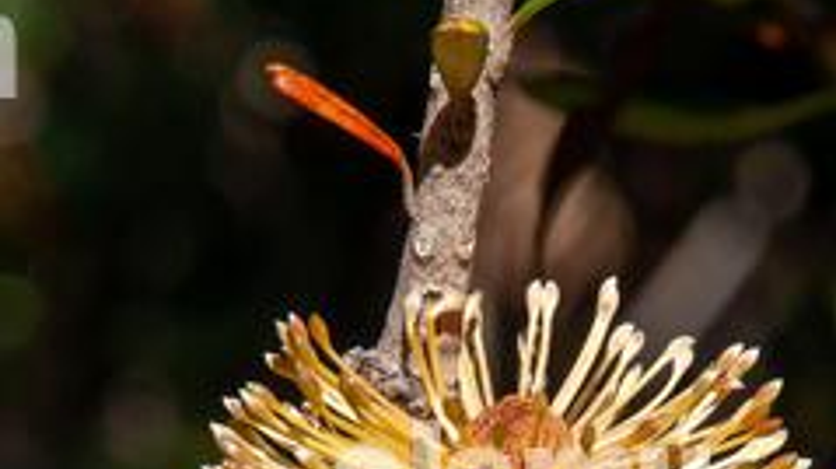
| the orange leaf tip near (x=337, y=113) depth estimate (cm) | 44.9 |
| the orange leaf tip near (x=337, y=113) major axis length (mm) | 18 |
